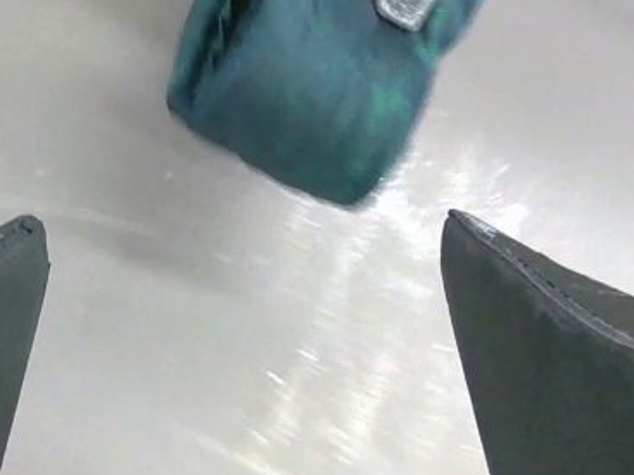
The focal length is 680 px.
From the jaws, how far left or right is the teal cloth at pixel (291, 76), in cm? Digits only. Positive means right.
1.2
